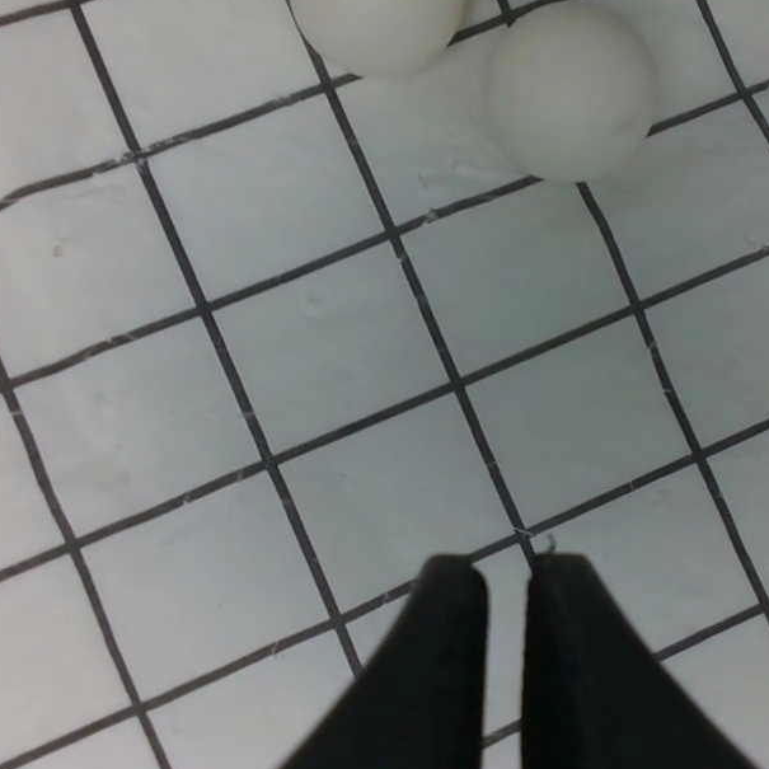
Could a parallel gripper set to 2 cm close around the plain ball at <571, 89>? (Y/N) N.
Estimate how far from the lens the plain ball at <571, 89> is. 24.9 cm.
